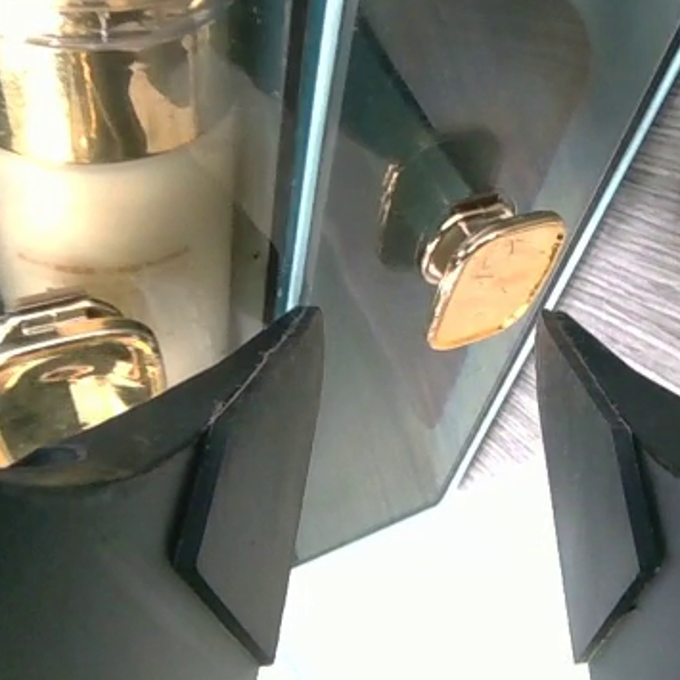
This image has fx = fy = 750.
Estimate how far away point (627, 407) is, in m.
0.09
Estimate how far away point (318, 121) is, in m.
0.11
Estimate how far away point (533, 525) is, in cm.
24.5
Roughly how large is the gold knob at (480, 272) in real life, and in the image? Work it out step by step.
Actual size ≈ 3.4 cm
Edges: (439, 349), (514, 209)
Apparent size = √((514 − 439)² + (349 − 209)²) = 159 px
